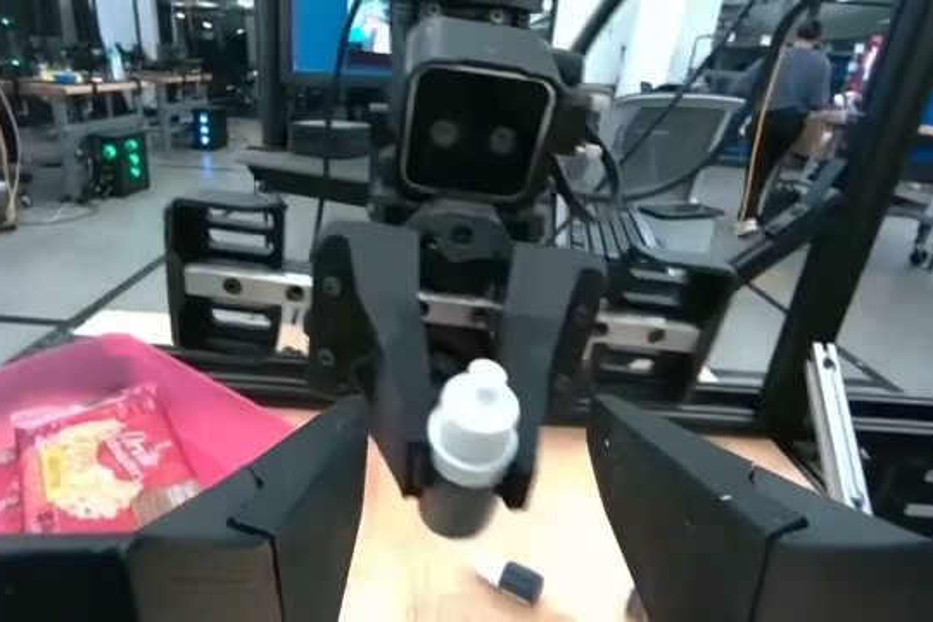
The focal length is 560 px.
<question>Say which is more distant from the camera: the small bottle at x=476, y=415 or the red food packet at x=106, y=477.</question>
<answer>The red food packet.</answer>
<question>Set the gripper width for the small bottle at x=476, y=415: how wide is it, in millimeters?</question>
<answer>About 17 millimeters.</answer>
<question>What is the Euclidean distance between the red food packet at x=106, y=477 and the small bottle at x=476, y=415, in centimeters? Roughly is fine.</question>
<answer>About 37 centimeters.</answer>
